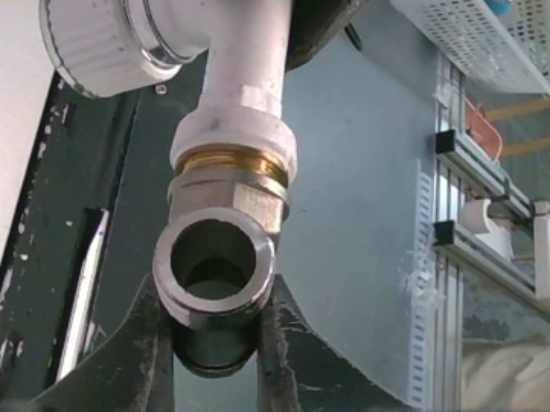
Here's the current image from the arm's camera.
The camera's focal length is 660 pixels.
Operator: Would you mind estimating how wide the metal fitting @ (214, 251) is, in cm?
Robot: 1.9 centimetres
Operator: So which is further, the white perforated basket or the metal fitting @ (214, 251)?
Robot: the white perforated basket
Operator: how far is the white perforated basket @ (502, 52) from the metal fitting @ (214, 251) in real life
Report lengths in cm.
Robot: 82.0 centimetres
